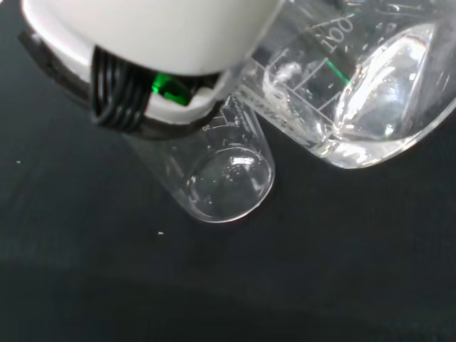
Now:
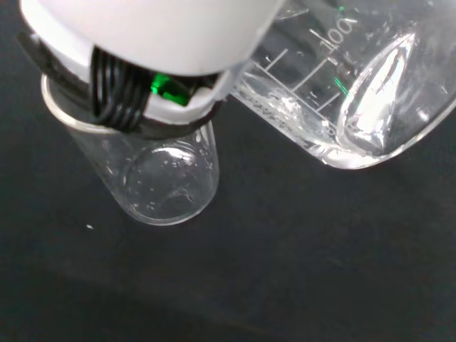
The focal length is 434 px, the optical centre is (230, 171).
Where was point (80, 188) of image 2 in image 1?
[152, 200]
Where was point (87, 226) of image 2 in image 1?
[159, 233]
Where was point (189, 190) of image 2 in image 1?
[246, 188]
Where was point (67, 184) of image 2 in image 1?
[141, 199]
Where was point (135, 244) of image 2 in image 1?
[201, 242]
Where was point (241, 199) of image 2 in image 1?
[297, 190]
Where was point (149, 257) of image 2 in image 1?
[215, 252]
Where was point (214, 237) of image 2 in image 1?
[274, 227]
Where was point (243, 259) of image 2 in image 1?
[303, 244]
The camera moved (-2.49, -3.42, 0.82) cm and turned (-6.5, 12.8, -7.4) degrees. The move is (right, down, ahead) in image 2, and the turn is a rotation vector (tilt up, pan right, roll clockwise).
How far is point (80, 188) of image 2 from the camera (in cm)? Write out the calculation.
In image 1: (152, 200)
Lens distortion: small
Corrected for the turn = (152, 200) rotated by (6.5, -12.8, 7.4) degrees = (46, 133)
Shift in y = 133 - 188 = -55 px
Pixels from centre = 133 - 171 = -38 px
Depth = (focal length × move down - pixels from centre × move ahead) / shift = (434 × (-3.42) - (-38) × 0.82) / (-55) = (-1484.28 - (-31.16)) / (-55) = -1453.12 / (-55) = 26.4 cm
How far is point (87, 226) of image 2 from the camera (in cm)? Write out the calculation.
In image 1: (159, 233)
Lens distortion: small
Corrected for the turn = (159, 233) rotated by (6.5, -12.8, 7.4) degrees = (50, 169)
Shift in y = 169 - 226 = -57 px
Pixels from centre = 169 - 171 = -2 px
Depth = (focal length × move down - pixels from centre × move ahead) / shift = (434 × (-3.42) - (-2) × 0.82) / (-57) = (-1484.28 - (-1.64)) / (-57) = -1482.64 / (-57) = 26.0 cm
